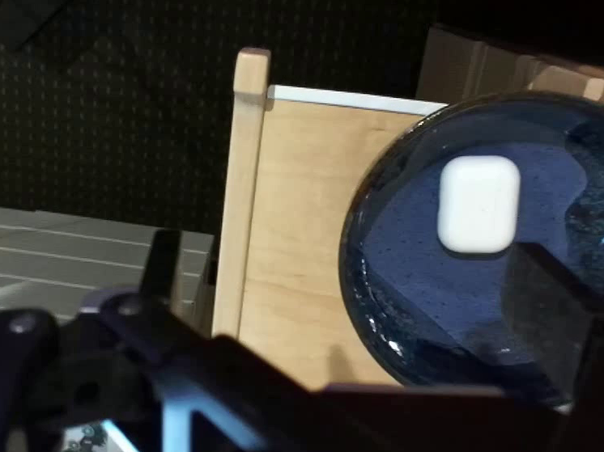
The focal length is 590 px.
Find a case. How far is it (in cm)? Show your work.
Pixel: (479, 203)
Edge pixels: (439, 202), (518, 207)
Size in the image = √((518 - 439)² + (207 - 202)²) = 79 px
True size ≈ 4.7 cm
Distance = focal length × true size / size in the image = 590 × 4.7 / 79 = 35.1 cm
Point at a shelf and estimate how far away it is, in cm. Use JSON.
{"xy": [308, 217], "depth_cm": 39.7}
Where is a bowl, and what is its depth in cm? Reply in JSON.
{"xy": [412, 289], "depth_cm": 38.9}
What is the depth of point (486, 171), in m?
0.350
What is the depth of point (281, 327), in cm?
42.7
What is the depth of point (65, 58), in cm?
110.5
